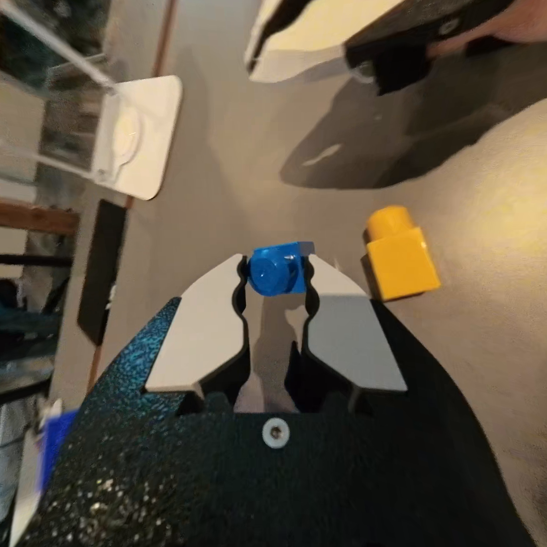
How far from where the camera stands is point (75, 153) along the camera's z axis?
2123 millimetres

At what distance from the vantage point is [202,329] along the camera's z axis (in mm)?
79

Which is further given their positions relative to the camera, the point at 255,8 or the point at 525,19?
the point at 255,8

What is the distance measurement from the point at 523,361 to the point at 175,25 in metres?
0.517

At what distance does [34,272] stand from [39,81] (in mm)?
2168

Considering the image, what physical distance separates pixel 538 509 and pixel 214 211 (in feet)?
1.098

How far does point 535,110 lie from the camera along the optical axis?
13.6 cm

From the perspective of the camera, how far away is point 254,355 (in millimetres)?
236

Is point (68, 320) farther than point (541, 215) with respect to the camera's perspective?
Yes

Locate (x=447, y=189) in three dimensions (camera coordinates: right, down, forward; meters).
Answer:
(0.119, -0.057, 0.157)

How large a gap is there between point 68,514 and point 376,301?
0.099 metres

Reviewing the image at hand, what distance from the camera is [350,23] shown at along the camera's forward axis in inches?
3.66

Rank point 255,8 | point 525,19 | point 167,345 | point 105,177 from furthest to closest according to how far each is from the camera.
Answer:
point 105,177
point 255,8
point 525,19
point 167,345

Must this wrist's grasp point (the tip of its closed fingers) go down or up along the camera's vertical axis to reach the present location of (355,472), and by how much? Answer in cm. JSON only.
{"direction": "down", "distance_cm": 4.7}

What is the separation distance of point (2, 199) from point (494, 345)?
271.9cm

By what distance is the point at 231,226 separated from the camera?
25.7cm

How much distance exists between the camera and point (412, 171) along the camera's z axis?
0.550 ft

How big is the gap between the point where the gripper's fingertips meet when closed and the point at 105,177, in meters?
0.375

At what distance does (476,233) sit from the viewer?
0.148 meters

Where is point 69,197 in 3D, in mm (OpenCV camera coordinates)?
(-1926, -716, 2165)

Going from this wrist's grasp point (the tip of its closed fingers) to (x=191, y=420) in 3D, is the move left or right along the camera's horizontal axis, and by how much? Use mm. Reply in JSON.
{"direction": "left", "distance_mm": 19}

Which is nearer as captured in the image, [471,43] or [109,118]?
[471,43]

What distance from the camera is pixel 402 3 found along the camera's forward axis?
0.084 metres

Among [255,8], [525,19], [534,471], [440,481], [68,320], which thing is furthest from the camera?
[68,320]

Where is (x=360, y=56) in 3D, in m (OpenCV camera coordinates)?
(0.038, -0.094, 0.100)

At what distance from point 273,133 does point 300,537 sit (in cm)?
26.6

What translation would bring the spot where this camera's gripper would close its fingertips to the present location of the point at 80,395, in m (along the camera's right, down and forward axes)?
(-0.372, 0.243, 0.299)
